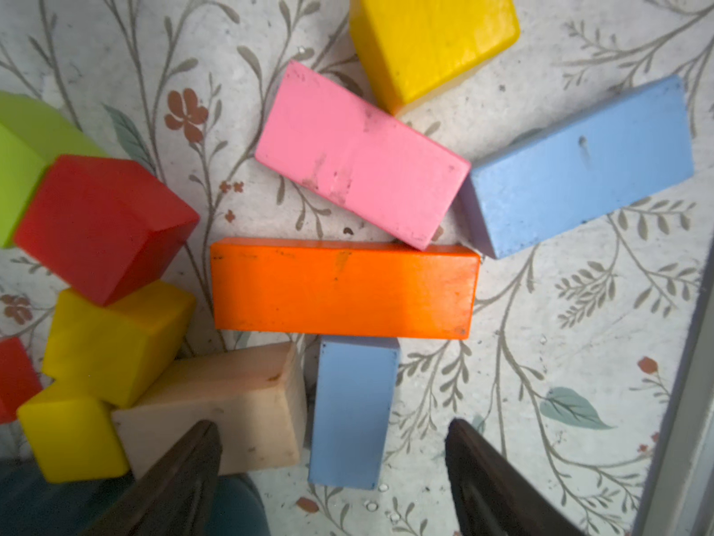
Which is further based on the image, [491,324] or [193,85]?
[491,324]

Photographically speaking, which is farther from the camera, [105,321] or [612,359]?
[612,359]

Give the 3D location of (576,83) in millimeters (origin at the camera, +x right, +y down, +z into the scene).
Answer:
(70, -56, 101)

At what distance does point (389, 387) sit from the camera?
4.37 inches

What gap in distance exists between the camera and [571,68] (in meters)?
0.099

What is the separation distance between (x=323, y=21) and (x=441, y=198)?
0.207 ft

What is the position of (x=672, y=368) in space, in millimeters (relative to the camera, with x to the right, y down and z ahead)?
(126, 38, 129)

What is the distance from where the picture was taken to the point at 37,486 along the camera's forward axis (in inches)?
4.07

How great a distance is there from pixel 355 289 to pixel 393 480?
0.301 feet

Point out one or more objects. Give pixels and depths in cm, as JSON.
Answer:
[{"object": "tan block", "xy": [227, 404], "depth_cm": 9.0}, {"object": "shorter blue bar", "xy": [353, 407], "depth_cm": 11.3}, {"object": "orange bar", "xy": [343, 288], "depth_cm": 10.1}, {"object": "pink bar", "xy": [358, 157], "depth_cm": 9.1}]

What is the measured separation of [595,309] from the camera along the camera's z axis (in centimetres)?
12.2

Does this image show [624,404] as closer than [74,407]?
No

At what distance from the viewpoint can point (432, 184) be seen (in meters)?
0.094

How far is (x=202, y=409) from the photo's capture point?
3.56 inches

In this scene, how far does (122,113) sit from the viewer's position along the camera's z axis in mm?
96

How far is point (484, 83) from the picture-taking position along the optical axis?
0.330 ft

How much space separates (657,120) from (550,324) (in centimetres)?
6.9
